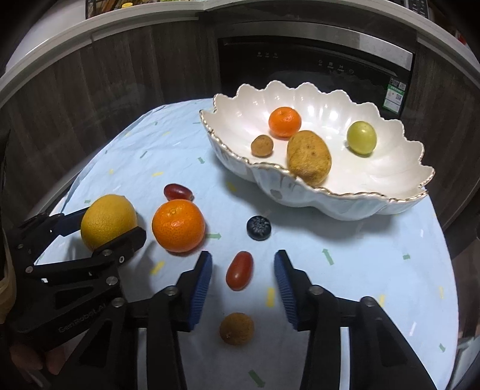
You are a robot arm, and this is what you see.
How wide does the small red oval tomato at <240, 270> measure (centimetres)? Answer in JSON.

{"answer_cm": 1.7}

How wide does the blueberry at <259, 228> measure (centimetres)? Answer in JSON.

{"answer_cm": 2.0}

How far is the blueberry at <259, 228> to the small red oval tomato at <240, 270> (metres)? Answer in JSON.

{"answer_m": 0.041}

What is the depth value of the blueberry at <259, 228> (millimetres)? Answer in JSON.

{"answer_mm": 152}

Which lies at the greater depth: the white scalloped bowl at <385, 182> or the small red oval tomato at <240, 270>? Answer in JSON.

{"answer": "white scalloped bowl"}

